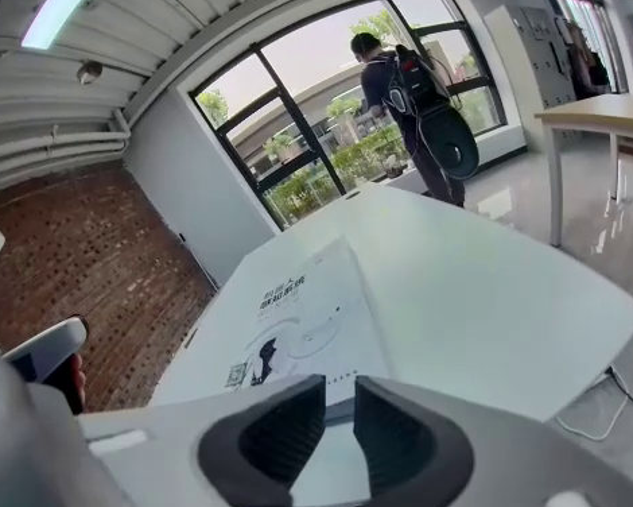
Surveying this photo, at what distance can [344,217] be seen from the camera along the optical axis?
0.540m

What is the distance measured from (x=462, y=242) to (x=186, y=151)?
2.824 m

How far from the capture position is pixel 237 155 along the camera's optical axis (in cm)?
236.0

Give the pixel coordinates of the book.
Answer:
[299,321]

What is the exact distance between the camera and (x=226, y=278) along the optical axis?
8.990ft

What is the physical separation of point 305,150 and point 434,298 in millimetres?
2554

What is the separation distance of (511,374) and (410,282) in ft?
0.449

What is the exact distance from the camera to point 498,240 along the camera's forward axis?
0.586ft

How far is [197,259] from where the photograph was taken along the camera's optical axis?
2621 millimetres

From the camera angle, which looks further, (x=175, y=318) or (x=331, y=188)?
(x=331, y=188)

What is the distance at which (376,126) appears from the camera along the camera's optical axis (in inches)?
88.02

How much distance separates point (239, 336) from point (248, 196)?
2299mm

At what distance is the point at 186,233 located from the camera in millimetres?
2477

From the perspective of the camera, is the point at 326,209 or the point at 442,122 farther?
the point at 442,122

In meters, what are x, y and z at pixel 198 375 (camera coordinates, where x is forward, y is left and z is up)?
(0.275, 0.198, -0.192)

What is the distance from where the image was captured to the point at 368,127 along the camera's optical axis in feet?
7.368

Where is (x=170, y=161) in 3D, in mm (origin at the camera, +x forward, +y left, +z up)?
(2134, 1775, 1142)

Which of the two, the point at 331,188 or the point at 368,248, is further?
the point at 331,188
